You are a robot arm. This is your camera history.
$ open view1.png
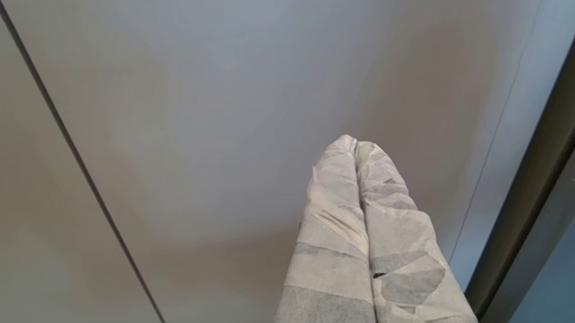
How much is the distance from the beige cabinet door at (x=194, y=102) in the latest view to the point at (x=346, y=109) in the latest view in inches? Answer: 5.8 inches
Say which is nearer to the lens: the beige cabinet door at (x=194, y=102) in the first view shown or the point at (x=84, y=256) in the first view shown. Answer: the beige cabinet door at (x=194, y=102) in the first view shown
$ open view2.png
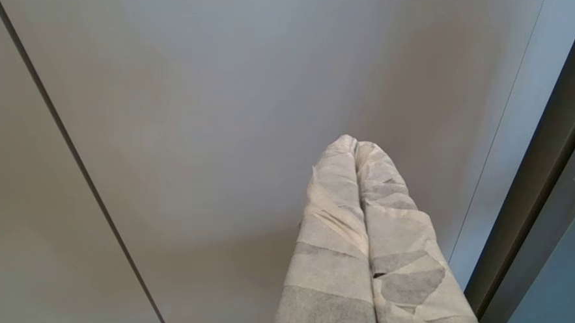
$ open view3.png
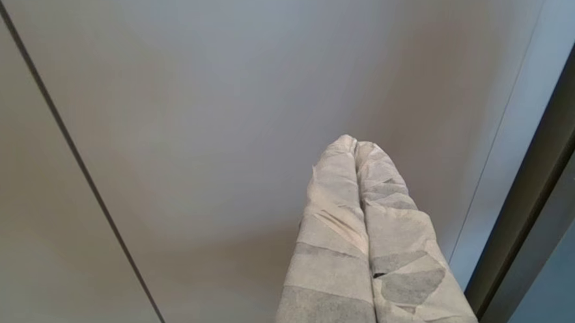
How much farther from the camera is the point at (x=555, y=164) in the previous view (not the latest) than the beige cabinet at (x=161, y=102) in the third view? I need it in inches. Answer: 7.9 inches
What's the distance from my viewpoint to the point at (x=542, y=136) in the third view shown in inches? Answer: 22.6 inches
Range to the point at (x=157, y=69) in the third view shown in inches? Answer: 13.8 inches
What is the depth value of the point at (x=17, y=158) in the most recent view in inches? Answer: 14.5 inches
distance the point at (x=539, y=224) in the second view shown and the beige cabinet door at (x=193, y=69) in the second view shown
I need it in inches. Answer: 22.2 inches
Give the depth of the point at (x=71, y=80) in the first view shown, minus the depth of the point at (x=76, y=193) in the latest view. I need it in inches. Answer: -2.8 inches
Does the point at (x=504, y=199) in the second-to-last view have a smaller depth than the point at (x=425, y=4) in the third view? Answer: no
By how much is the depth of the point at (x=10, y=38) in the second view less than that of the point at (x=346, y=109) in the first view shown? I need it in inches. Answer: 4.7 inches
